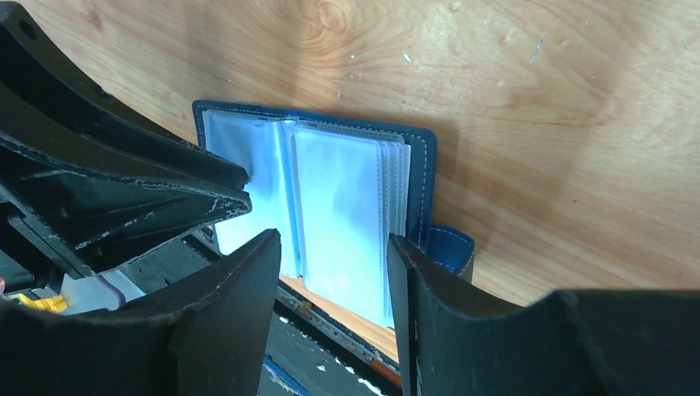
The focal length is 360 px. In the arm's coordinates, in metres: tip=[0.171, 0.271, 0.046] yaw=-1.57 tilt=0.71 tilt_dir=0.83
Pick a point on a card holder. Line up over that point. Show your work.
Card holder: at (300, 135)
Where the gripper would land: (359, 218)
Offset right in the picture ≈ -0.033 m
Offset up in the picture ≈ 0.035 m
Picture right, in the arm's axes = (cos(yaw), sin(yaw)) = (cos(-1.57), sin(-1.57)) = (0.001, -1.000)
Picture up, in the arm's axes = (-sin(yaw), cos(yaw)) = (1.000, 0.001)
Move = offset right × picture right + offset up × picture up = -0.033 × (0.001, -1.000) + 0.035 × (1.000, 0.001) = (0.035, 0.033) m
New position = tip + move = (0.171, 0.271) + (0.035, 0.033) = (0.206, 0.304) m
Length of the move = √(0.035² + 0.033²) = 0.048 m
Lined up before moving (within 0.02 m)? 0.048 ≥ 0.02, so no
